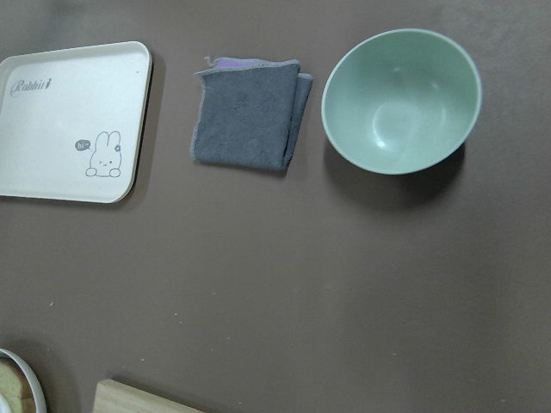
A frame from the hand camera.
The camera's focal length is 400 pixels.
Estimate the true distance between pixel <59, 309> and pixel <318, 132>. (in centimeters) 40.7 centimeters
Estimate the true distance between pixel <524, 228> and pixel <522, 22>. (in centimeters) 19.6 centimeters
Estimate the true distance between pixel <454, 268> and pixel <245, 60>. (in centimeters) 32.3 centimeters
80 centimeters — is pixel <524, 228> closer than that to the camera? yes
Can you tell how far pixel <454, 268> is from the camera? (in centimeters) 36.2 centimeters
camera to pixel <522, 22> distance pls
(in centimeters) 37.5 centimeters
